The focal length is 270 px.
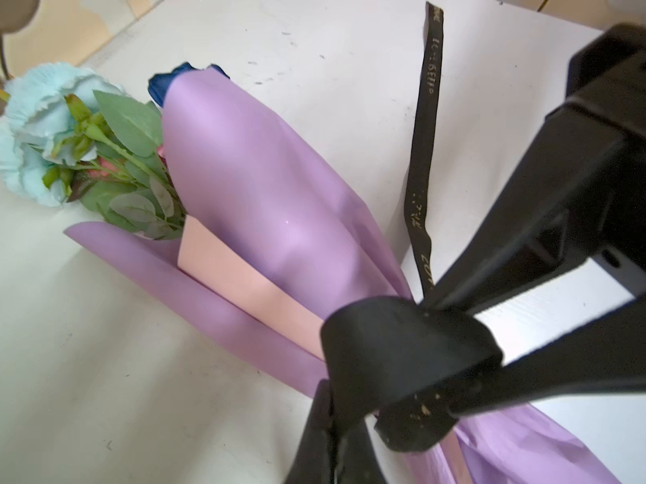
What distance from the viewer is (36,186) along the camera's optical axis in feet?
0.777

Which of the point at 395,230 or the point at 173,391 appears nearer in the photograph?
the point at 173,391

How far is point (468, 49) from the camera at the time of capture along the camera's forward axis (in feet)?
1.177

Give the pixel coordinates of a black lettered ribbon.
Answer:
(422, 146)

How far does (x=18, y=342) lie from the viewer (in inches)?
8.91

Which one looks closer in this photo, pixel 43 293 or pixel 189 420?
pixel 189 420

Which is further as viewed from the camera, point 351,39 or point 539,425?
point 351,39

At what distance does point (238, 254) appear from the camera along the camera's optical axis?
14.2cm

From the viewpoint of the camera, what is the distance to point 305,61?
0.352 m

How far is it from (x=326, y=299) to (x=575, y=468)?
15.7 centimetres

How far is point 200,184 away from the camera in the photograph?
0.136m

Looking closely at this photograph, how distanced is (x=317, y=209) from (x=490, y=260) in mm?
88

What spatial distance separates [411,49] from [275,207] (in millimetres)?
351

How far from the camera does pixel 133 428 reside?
0.200 metres

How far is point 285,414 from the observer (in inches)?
7.86

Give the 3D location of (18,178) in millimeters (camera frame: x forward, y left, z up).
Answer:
(228, 241, 47)

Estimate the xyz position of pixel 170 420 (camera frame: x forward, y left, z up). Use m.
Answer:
(0.201, 0.110, -0.121)

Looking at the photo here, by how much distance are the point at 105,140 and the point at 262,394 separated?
0.223 meters
